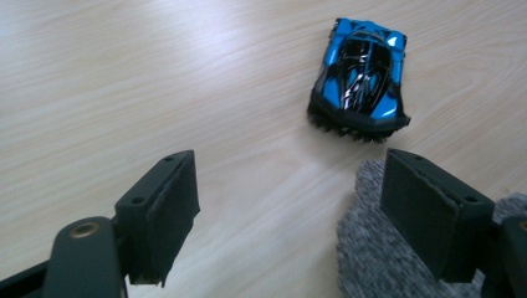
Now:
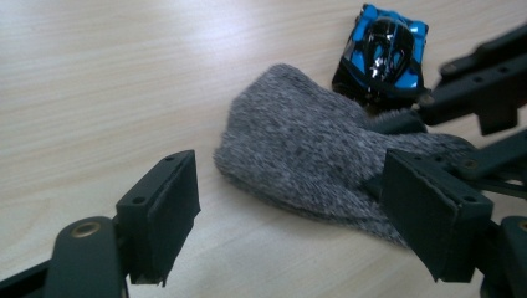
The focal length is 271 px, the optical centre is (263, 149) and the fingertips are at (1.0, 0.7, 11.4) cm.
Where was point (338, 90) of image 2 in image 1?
[314, 121]
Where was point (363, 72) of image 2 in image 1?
[337, 103]
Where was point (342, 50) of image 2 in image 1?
[317, 72]
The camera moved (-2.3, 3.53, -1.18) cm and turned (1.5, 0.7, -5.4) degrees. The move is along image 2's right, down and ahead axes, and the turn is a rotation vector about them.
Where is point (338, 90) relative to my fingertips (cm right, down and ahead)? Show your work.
Match in image 1: (314, 121)
Lens distortion: small
With the camera's turn undone = (314, 121) rotated by (-1.5, -0.7, 5.4) degrees = (313, 133)
Parallax in y = 133 - 90 = 43 px
Pixels from centre = 133 - 149 = -16 px
Depth = (focal length * move down - pixels from centre * move ahead) / parallax = (271 * 3.53 - (-16) * (-1.18)) / 43 = (956.63 - 18.88) / 43 = 937.75 / 43 = 21.8 cm
Right of the camera = (x - centre x) * depth / focal length = (338 - 263) * 21.8 / 271 = 6.0 cm
Down from the camera = (y - centre y) * depth / focal length = (90 - 149) * 21.8 / 271 = -4.7 cm
Offset = (right, down, depth) - fingertips = (6.0, -4.7, 21.8) - (1.0, 0.7, 11.4) = (5.0, -5.4, 10.4) cm
Between the fingers? no
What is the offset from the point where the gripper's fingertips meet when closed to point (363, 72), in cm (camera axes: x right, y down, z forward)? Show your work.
Match in image 1: (337, 103)
Lens distortion: small
With the camera's turn undone = (337, 103) rotated by (-1.5, -0.7, 5.4) degrees = (337, 117)
Parallax in y = 117 - 72 = 45 px
Pixels from centre = 117 - 149 = -32 px
Depth = (focal length * move down - pixels from centre * move ahead) / parallax = (271 * 3.53 - (-32) * (-1.18)) / 45 = (956.63 - 37.76) / 45 = 918.87 / 45 = 20.4 cm
Right of the camera = (x - centre x) * depth / focal length = (363 - 263) * 20.4 / 271 = 7.5 cm
Down from the camera = (y - centre y) * depth / focal length = (72 - 149) * 20.4 / 271 = -5.8 cm
Offset = (right, down, depth) - fingertips = (7.5, -5.8, 20.4) - (1.0, 0.7, 11.4) = (6.5, -6.5, 9.0) cm
Between the fingers? no
